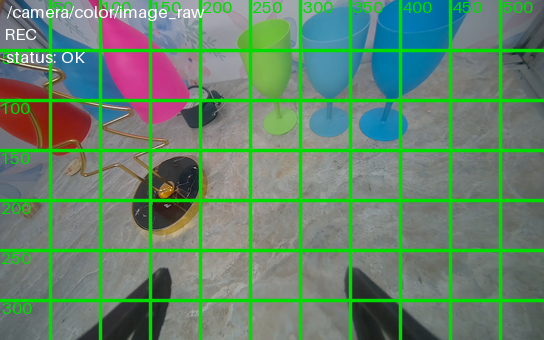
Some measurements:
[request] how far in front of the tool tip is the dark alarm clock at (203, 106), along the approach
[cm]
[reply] 39.6 cm.
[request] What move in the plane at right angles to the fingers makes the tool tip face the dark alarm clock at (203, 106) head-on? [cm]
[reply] Left 12.1 cm / up 1.1 cm.
